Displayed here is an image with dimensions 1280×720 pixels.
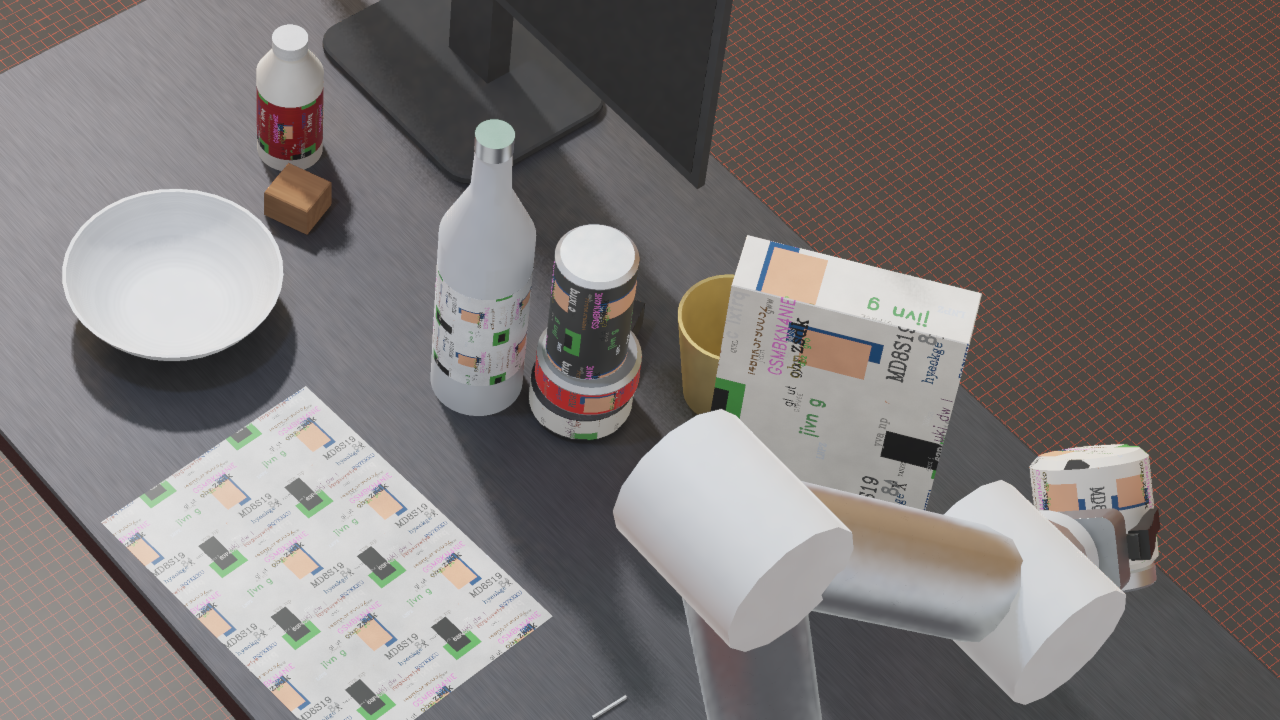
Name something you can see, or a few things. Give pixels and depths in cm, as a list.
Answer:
- can (591, 301): 253.0 cm
- bottle (289, 101): 274.5 cm

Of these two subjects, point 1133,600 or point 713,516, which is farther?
point 1133,600

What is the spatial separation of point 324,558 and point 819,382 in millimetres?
421

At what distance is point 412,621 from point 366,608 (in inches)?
1.48

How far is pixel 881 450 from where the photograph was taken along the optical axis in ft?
8.233

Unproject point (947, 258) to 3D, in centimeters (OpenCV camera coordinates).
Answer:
(34.8, -11.5, 369.4)

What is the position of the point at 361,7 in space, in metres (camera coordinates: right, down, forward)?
(-0.251, -0.318, 2.943)

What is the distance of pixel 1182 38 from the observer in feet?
12.935

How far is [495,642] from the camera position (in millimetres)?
2535

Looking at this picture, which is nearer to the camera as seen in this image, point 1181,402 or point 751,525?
point 751,525

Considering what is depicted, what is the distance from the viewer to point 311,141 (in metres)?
2.796

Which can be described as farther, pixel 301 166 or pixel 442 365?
pixel 301 166

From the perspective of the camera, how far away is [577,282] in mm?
2520

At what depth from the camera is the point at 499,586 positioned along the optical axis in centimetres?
256.7

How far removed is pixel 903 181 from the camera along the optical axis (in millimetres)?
3760

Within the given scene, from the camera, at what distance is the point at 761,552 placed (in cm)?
189.0

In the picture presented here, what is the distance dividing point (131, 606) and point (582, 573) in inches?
34.33

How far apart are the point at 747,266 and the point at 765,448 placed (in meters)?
0.477
